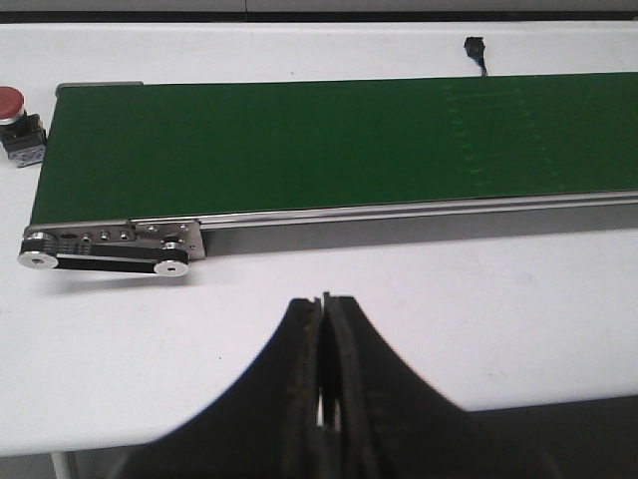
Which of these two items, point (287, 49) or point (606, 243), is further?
point (287, 49)

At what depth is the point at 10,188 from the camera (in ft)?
1.567

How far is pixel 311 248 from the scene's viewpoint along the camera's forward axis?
18.23 inches

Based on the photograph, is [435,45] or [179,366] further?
[435,45]

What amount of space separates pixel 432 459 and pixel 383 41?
625 millimetres

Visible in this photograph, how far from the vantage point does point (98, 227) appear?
0.381 meters

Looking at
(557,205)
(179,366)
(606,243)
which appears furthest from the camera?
(606,243)

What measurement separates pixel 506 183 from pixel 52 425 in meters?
0.412

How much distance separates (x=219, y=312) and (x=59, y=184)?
16.8 centimetres

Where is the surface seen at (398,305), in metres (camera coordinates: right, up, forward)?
(0.070, -0.079, 0.438)

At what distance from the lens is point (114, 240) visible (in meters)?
0.394

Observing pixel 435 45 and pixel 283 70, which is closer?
pixel 283 70

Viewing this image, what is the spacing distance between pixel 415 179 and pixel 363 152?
0.171 feet

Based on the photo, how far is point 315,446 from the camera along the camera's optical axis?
74 mm

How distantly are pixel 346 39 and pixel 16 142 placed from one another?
38.9cm

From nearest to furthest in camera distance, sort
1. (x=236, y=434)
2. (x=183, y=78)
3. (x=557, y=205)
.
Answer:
(x=236, y=434), (x=557, y=205), (x=183, y=78)

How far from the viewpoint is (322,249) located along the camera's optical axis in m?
0.463

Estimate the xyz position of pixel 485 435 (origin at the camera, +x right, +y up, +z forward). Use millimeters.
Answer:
(22, -28, 64)

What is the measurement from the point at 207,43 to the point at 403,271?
370 millimetres

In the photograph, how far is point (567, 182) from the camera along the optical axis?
0.434 metres

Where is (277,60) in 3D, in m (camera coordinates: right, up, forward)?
(-0.051, 0.190, 0.596)

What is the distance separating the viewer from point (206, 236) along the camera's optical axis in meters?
0.452

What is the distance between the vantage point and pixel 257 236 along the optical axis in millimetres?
467
